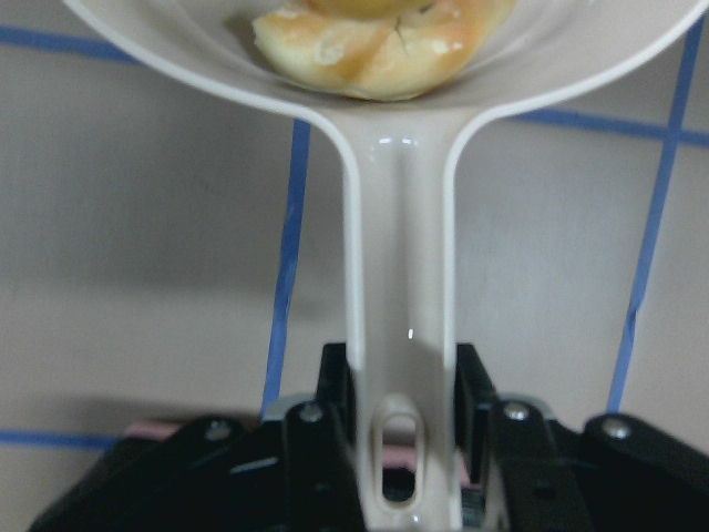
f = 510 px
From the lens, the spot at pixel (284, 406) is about 11.3 centimetres away.
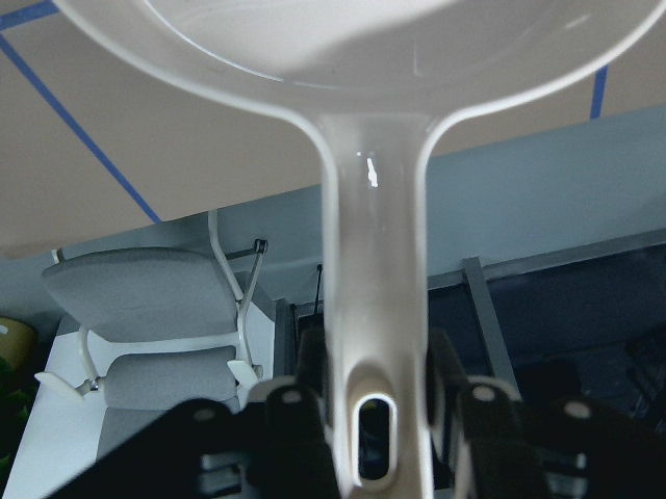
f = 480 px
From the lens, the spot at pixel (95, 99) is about 41.3 centimetres away.
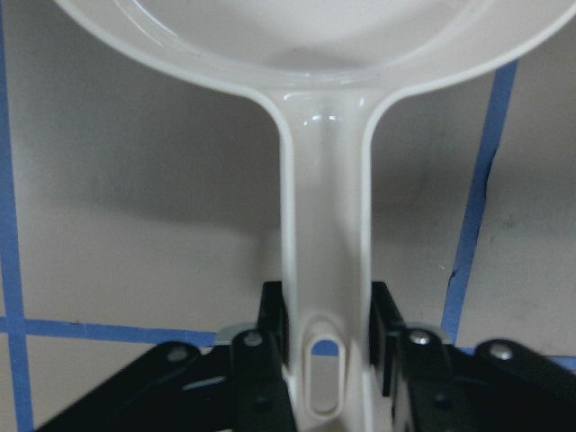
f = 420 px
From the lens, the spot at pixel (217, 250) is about 22.0 centimetres away.
